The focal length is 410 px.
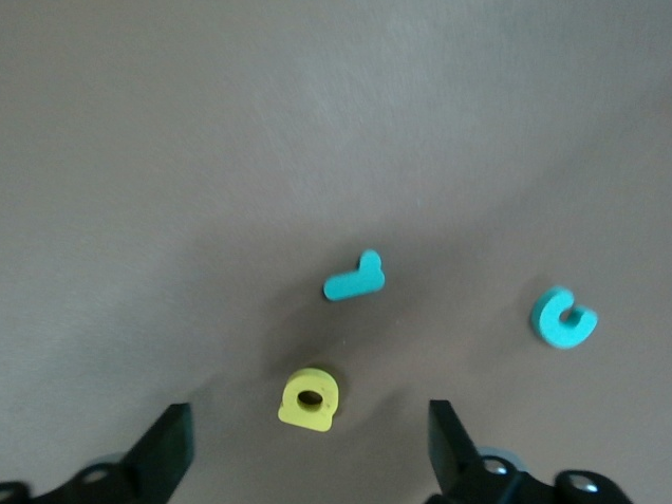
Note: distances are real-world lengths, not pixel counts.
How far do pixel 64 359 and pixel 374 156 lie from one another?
0.162 meters

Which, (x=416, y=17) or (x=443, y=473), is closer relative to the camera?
(x=443, y=473)

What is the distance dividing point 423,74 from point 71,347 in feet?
0.626

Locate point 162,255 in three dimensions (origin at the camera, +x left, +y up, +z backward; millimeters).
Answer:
(74, -1, -175)

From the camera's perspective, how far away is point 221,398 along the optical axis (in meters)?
0.184

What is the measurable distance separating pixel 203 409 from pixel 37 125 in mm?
139

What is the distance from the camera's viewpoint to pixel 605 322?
181 millimetres

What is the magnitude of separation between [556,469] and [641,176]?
13.9 centimetres

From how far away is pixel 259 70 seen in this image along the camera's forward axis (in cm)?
16.5

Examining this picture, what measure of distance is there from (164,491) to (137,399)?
6.8 centimetres

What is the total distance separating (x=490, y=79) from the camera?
16.7 centimetres

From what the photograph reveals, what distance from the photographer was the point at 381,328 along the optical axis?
0.180 m

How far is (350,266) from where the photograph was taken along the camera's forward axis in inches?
6.94

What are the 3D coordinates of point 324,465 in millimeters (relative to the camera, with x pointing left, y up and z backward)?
(5, -100, -189)

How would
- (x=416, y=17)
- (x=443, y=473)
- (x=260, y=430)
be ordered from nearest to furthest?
(x=443, y=473) → (x=416, y=17) → (x=260, y=430)

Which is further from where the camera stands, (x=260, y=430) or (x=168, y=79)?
(x=260, y=430)

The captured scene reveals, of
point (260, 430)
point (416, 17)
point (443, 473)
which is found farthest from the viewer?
point (260, 430)

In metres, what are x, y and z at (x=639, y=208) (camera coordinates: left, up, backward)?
(-0.131, 0.019, -0.175)

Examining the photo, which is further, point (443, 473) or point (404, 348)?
point (404, 348)

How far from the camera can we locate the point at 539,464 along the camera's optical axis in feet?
0.623

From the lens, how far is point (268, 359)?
0.181m

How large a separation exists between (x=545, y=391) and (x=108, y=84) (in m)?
0.231

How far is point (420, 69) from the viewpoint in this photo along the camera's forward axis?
16.6 cm
